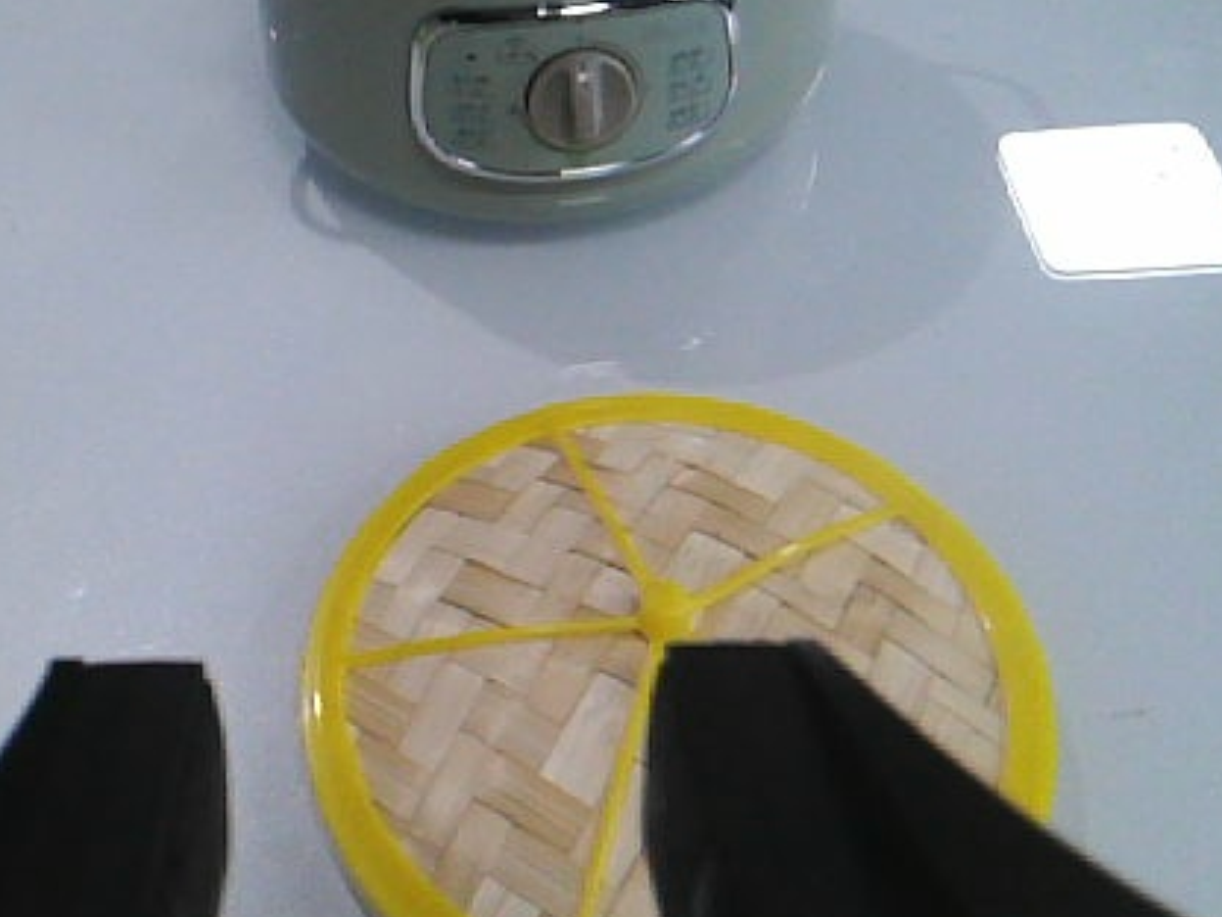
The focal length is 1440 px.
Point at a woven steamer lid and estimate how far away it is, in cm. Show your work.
Location: (500, 618)
Opposite edges: (365, 904), (930, 497)
Size in pixels = √((930 - 365)² + (904 - 497)²) = 696 px
Physical size ≈ 22.2 cm
Depth = focal length × physical size / size in pixels = 1440 × 22.2 / 696 = 45.9 cm
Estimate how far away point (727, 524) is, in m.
0.46
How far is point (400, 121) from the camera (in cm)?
55.6
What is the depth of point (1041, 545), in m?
0.48
